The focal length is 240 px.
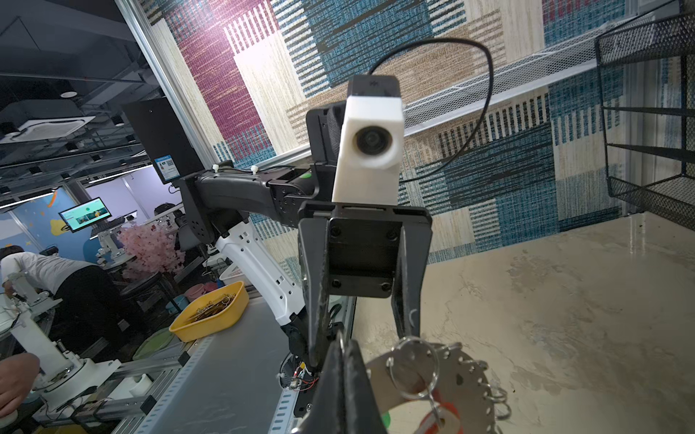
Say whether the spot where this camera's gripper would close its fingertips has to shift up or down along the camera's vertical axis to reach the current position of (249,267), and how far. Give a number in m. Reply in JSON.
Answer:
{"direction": "down", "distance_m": 0.041}

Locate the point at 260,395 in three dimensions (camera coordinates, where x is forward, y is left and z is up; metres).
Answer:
(0.519, 0.178, -0.363)

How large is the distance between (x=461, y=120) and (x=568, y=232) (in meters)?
0.359

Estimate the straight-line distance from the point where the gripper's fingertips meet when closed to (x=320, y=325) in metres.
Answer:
0.038

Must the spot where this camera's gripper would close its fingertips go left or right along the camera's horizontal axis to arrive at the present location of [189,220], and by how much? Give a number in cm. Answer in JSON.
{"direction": "left", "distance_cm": 26.7}

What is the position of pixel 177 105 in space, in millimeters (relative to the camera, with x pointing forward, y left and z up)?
(679, 462, 281)

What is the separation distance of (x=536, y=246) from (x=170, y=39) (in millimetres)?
1043

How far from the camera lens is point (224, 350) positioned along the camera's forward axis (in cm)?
69.4

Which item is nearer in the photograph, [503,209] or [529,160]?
[529,160]

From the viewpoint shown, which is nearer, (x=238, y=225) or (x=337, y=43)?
(x=238, y=225)

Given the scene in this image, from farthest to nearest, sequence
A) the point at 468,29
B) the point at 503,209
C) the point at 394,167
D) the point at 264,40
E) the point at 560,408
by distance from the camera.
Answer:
the point at 503,209, the point at 264,40, the point at 468,29, the point at 560,408, the point at 394,167

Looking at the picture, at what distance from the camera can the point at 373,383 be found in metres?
0.105

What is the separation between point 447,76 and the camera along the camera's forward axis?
571 mm

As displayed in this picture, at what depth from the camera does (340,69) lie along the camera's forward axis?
60.1 cm

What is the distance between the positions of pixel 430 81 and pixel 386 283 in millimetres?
548

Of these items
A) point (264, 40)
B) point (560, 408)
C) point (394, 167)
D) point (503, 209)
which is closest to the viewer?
point (394, 167)

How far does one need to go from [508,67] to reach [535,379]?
549 mm

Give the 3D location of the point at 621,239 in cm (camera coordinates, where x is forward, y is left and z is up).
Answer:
(51.3, -58.5, -5.1)

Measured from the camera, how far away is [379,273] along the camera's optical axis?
0.630ft

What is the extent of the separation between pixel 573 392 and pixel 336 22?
29.97 inches

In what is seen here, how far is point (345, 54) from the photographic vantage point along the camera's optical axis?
1.926ft

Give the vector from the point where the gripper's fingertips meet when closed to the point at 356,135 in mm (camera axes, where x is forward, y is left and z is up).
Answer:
(57, -9, 96)

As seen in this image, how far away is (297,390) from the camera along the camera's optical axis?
49.5 cm

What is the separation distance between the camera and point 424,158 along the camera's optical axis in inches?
25.53

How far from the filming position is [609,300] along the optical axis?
1.372 ft

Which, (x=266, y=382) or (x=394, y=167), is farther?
(x=266, y=382)
